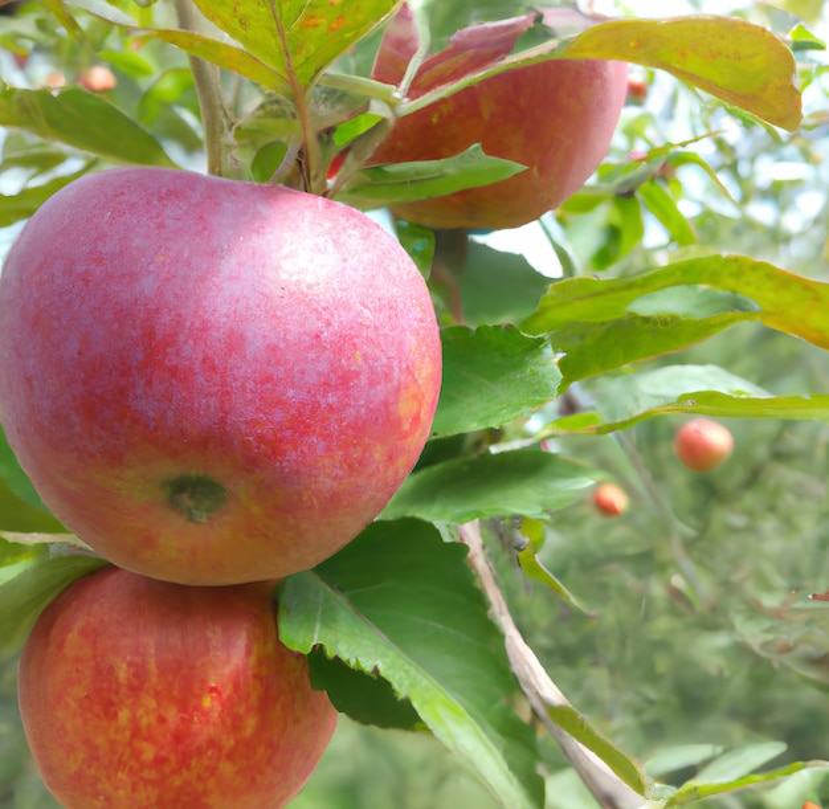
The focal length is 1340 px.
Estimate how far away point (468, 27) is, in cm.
36.3
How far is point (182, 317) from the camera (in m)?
0.29
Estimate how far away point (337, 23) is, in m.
0.31
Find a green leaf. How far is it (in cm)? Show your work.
Location: (682, 56)
Edge pixels: (404, 103), (793, 64)
Apparent size = √((793 - 404)² + (103 - 64)²) = 391 px
Actual size ≈ 9.3 cm
Depth = focal length × actual size / apparent size = 1340 × 9.3 / 391 = 31.9 cm
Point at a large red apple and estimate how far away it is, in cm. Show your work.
Location: (501, 123)
Edge pixels: (374, 73), (612, 134)
Apparent size = √((612 - 374)² + (134 - 73)²) = 246 px
Actual size ≈ 7.0 cm
Depth = focal length × actual size / apparent size = 1340 × 7.0 / 246 = 38.1 cm
